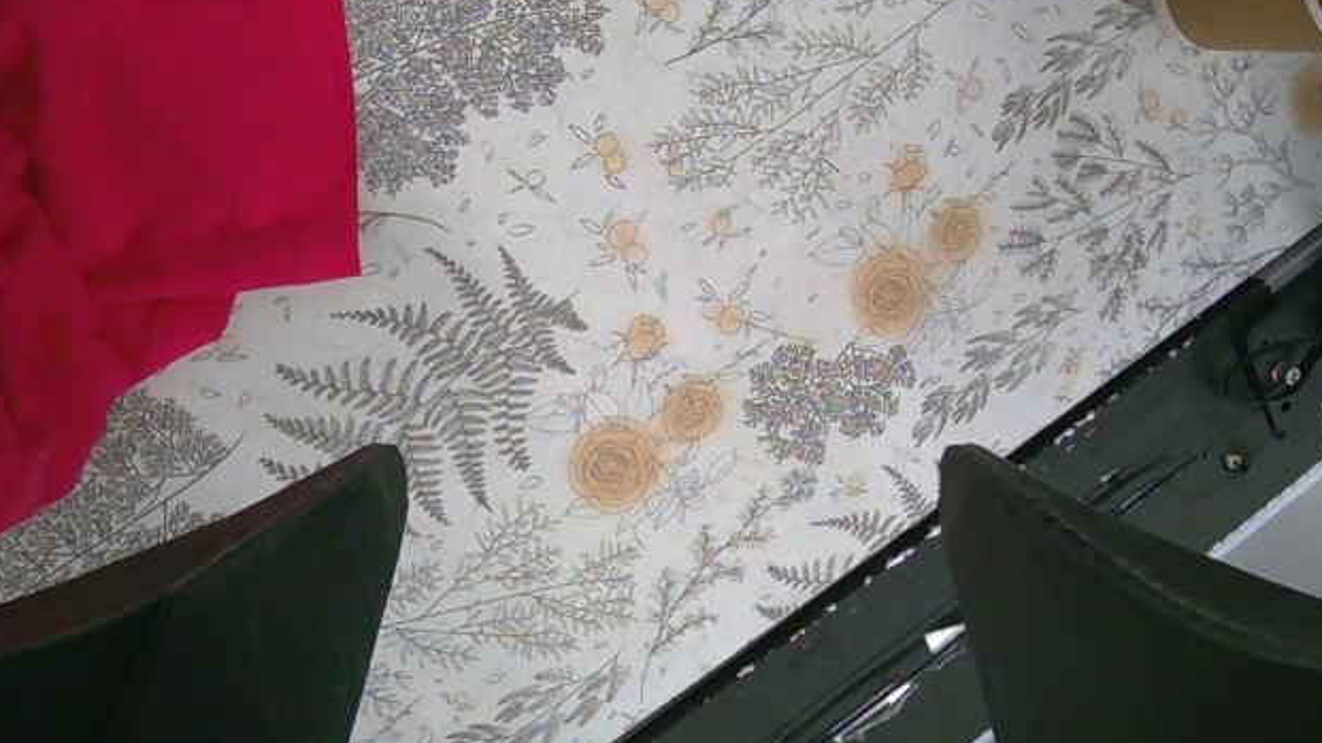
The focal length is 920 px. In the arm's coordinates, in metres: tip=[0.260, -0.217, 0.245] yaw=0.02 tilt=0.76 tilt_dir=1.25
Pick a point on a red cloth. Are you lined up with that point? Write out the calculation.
Red cloth: at (39, 179)
Going straight down, the gripper lands at: (506, 291)
Offset right in the image ≈ -0.153 m
Offset up in the image ≈ 0.043 m
Image right, in the arm's axes = (cos(yaw), sin(yaw)) = (cos(0.02), sin(0.02)) = (1.000, 0.020)
Image up, in the arm's axes = (-sin(yaw), cos(yaw)) = (-0.020, 1.000)
Move = offset right * image right + offset up * image up = -0.153 * (1.000, 0.020) + 0.043 * (-0.020, 1.000) = (-0.154, 0.040) m
Goal = tip + move = (0.260, -0.217) + (-0.154, 0.040) = (0.106, -0.177) m
Length of the move = sqrt((-0.154)^2 + 0.040^2) = 0.159 m
Lined up (within 0.02 m)? 0.159 >= 0.02, so no
